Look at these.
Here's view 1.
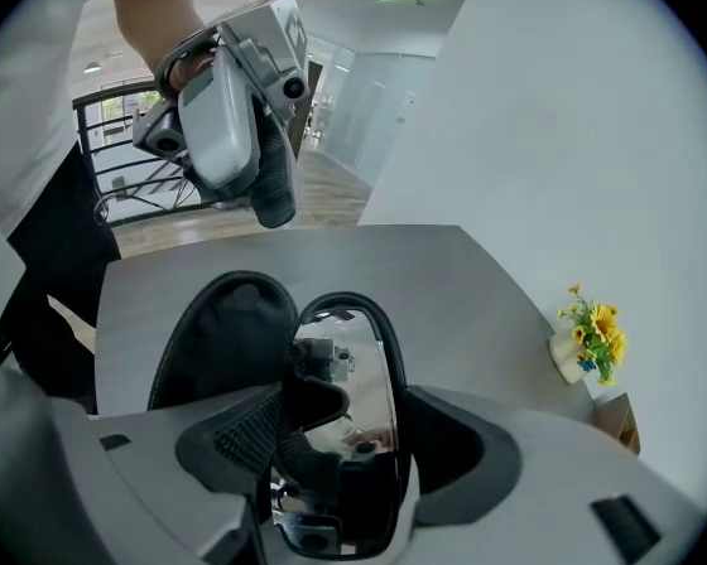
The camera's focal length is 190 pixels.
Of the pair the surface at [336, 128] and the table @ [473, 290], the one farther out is the surface at [336, 128].
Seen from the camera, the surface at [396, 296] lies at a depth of 239 mm.
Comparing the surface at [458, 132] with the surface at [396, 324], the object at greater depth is the surface at [458, 132].
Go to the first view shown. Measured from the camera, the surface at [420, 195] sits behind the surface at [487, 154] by 211 mm.
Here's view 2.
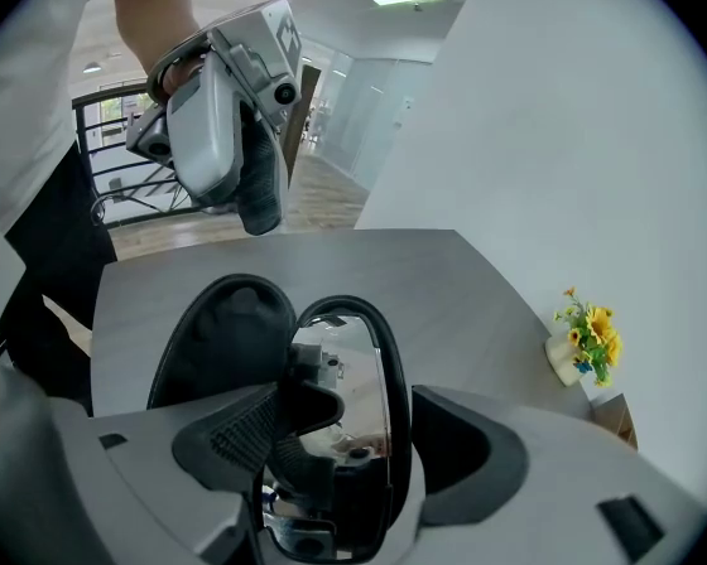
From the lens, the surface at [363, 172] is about 2979 mm away.
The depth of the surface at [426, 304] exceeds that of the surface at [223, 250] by 78 mm.
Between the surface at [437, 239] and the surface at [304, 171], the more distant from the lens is the surface at [304, 171].
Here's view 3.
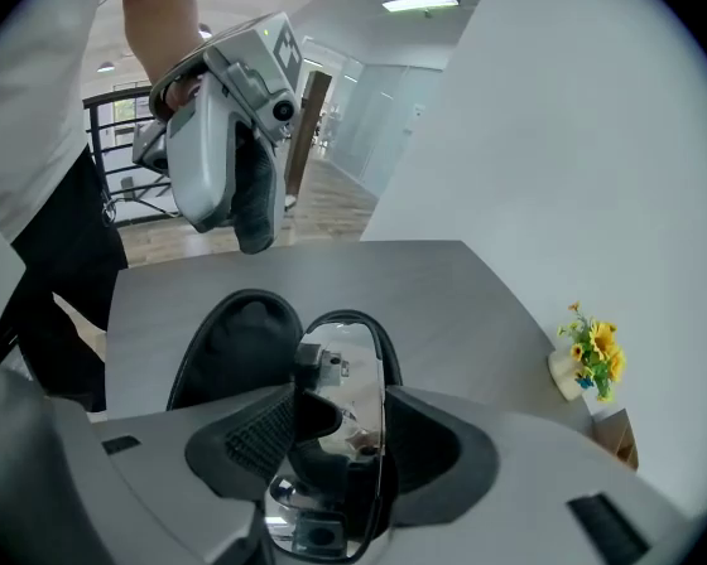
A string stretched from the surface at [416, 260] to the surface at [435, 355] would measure 198 mm.
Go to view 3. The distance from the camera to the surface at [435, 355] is 218 mm.
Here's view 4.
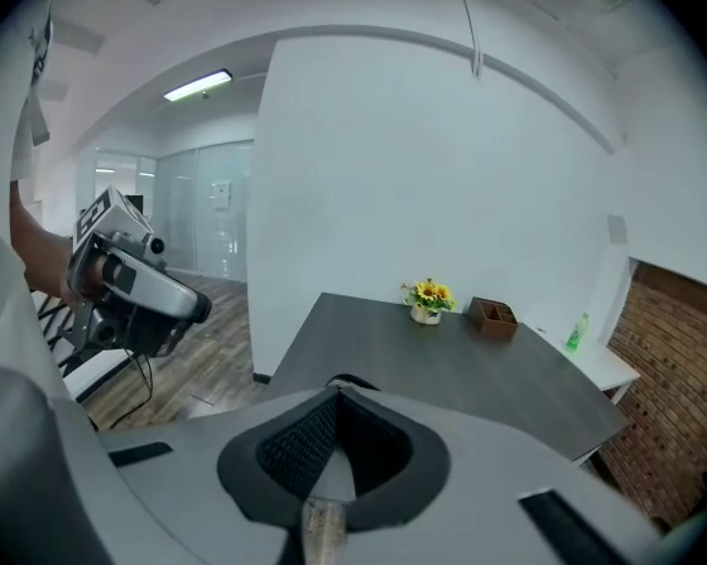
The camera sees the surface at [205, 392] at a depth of 906 mm.
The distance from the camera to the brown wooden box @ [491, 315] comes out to 786 mm.
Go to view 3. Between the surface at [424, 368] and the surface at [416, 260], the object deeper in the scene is the surface at [416, 260].
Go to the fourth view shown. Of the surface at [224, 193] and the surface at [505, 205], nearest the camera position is the surface at [505, 205].
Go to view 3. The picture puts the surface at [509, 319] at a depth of 367 mm.
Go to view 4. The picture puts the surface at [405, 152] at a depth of 716 mm.
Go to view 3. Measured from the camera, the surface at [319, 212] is 1972 mm away.
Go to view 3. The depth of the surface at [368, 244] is 335 mm.
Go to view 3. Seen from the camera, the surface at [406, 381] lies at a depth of 180 mm.
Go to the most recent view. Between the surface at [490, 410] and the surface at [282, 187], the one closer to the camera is the surface at [490, 410].
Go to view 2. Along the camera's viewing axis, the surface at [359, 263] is 264 mm out.
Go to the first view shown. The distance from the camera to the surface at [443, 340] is 218 mm.
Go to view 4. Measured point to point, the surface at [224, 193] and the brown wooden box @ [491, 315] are 3434 mm apart.
